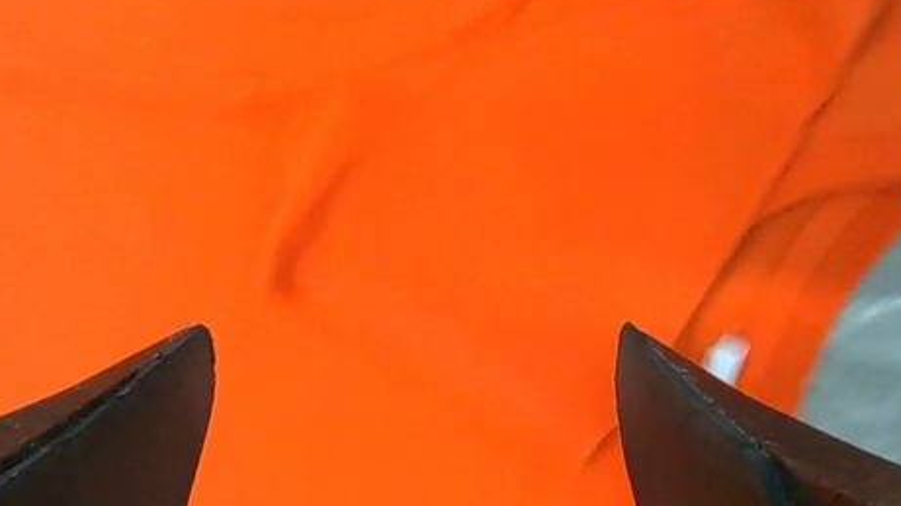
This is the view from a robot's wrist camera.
### Estimate the camera's range to the orange cloth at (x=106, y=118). (in cm) No need to be exact. Say it as you would aloud.
thirty-one centimetres

### Work out how far left or right the orange cloth is from the claw. (in cm) No need to be exact. Say it as you would aloud.
left: thirteen centimetres

